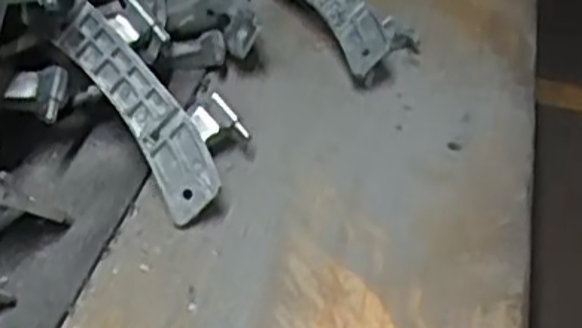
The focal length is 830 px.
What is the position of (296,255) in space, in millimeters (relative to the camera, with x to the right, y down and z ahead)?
(3, 44, 400)

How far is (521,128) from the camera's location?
48.6cm

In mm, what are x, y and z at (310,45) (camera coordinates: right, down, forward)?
(13, -78, 549)

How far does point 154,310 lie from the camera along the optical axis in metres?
0.371

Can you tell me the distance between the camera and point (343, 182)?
44.6 cm

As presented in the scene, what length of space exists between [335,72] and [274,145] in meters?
0.086

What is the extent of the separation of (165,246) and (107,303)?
42mm

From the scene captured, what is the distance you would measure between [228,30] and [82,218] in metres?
0.172

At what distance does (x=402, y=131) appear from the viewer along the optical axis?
484 mm

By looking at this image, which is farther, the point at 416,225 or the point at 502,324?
the point at 416,225

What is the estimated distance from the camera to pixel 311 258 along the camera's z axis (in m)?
0.399

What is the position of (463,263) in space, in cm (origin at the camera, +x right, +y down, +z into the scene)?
(8.4, 4.8, 40.4)

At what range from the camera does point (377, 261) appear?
0.400m

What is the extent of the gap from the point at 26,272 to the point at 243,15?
8.47 inches

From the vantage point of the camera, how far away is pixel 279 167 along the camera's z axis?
450 millimetres

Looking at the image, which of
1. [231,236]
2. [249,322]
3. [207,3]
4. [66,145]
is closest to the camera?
[249,322]

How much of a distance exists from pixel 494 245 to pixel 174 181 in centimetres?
16.2

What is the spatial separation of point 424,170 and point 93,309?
0.195 meters

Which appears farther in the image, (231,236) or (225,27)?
(225,27)

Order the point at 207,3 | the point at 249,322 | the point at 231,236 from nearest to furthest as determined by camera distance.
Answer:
1. the point at 249,322
2. the point at 231,236
3. the point at 207,3

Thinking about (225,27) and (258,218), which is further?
(225,27)

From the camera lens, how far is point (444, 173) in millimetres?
462

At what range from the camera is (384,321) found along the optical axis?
37.0 centimetres
